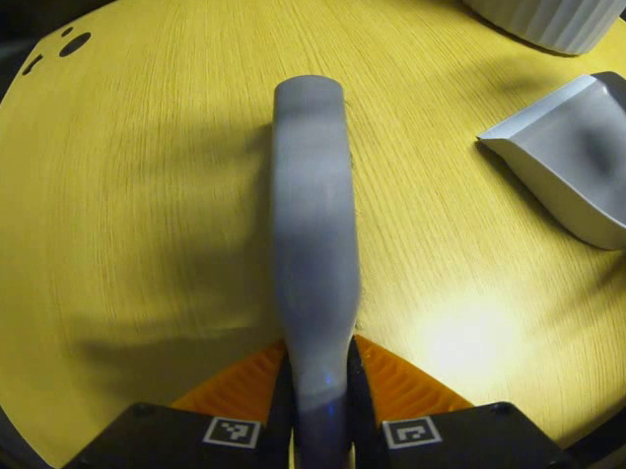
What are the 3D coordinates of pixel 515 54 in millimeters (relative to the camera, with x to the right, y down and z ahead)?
(197, -190, 210)

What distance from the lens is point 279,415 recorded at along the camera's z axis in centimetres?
8.9

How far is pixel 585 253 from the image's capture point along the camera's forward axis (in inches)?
6.21

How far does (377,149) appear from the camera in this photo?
0.19 meters

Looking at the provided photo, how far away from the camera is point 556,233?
0.16 metres

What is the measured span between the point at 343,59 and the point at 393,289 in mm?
198

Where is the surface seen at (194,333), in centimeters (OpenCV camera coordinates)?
(-6.7, 6.6, 16.4)

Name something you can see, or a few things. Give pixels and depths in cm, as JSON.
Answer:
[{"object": "yellow wood-grain tabletop", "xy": [461, 337], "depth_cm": 15.4}]

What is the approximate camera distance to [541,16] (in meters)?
0.17

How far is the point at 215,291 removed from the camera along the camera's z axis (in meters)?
0.17

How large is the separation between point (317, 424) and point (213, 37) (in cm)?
33.2

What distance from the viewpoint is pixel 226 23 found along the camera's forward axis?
238 mm

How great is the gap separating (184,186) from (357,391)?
0.539 ft

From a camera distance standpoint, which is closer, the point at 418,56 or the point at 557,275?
the point at 557,275

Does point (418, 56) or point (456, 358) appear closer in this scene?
point (456, 358)

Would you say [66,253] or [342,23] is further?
[342,23]

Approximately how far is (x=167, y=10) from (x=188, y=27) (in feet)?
0.27

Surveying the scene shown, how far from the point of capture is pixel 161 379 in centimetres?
15.6
